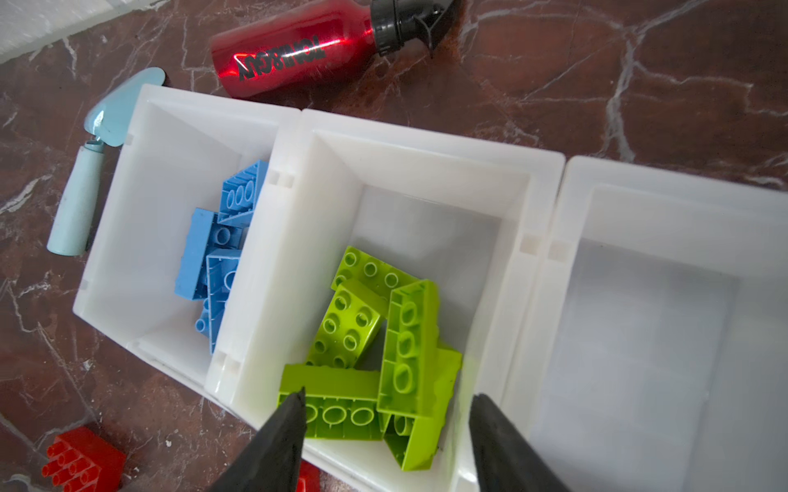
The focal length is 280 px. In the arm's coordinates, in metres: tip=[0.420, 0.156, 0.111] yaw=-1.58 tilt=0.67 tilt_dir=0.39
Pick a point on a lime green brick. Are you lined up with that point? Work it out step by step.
Lime green brick: pixel (406, 397)
Spot straight below the gripper: (408, 369)
Offset right in the image ≈ -0.001 m
Offset up in the image ≈ -0.012 m
Image right, in the arm's axes = (cos(yaw), sin(yaw)) = (cos(-1.58), sin(-1.58)) = (-0.009, -1.000)
Image up, in the arm's axes = (-sin(yaw), cos(yaw)) = (1.000, -0.009)
Move = offset right × image right + offset up × image up = -0.001 × (-0.009, -1.000) + (-0.012) × (1.000, -0.009) = (-0.012, 0.001) m
Target = tip + move = (0.420, 0.156) + (-0.012, 0.001) = (0.408, 0.157) m
Distance to move = √((-0.012)² + 0.001²) = 0.012 m
Lined up (within 0.02 m)? 0.012 < 0.02, so yes
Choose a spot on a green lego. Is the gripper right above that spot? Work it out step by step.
Green lego: pixel (340, 390)
Spot straight below the gripper: (408, 369)
Offset right in the image ≈ -0.039 m
Offset up in the image ≈ -0.013 m
Image right, in the arm's axes = (cos(yaw), sin(yaw)) = (cos(-1.58), sin(-1.58)) = (-0.009, -1.000)
Image up, in the arm's axes = (-sin(yaw), cos(yaw)) = (1.000, -0.009)
Move = offset right × image right + offset up × image up = -0.039 × (-0.009, -1.000) + (-0.013) × (1.000, -0.009) = (-0.013, 0.039) m
Target = tip + move = (0.420, 0.156) + (-0.013, 0.039) = (0.407, 0.195) m
Distance to move = √((-0.013)² + 0.039²) = 0.041 m
Lined up (within 0.02 m)? 0.041 ≥ 0.02, so no
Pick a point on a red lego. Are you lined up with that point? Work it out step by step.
Red lego: pixel (86, 465)
Spot straight below the gripper: (408, 369)
Offset right in the image ≈ -0.291 m
Offset up in the image ≈ -0.103 m
Image right, in the arm's axes = (cos(yaw), sin(yaw)) = (cos(-1.58), sin(-1.58)) = (-0.009, -1.000)
Image up, in the arm's axes = (-sin(yaw), cos(yaw)) = (1.000, -0.009)
Move = offset right × image right + offset up × image up = -0.291 × (-0.009, -1.000) + (-0.103) × (1.000, -0.009) = (-0.100, 0.292) m
Target = tip + move = (0.420, 0.156) + (-0.100, 0.292) = (0.320, 0.448) m
Distance to move = √((-0.100)² + 0.292²) = 0.309 m
Lined up (within 0.02 m)? 0.309 ≥ 0.02, so no
